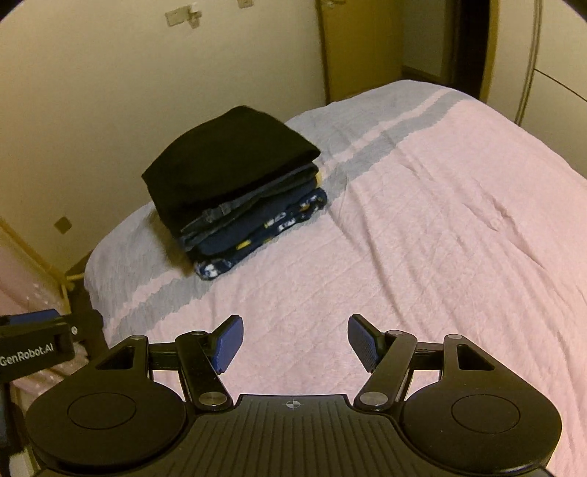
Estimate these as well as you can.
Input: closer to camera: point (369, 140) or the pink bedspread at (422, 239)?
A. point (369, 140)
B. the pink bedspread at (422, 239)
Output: B
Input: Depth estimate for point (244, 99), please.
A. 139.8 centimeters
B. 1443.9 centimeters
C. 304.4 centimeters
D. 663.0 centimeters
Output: A
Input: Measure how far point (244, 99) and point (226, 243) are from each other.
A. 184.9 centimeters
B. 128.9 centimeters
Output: B
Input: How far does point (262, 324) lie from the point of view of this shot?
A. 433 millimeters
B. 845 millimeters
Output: A
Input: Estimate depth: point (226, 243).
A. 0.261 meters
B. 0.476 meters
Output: B
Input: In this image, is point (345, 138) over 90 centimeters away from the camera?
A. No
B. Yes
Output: A
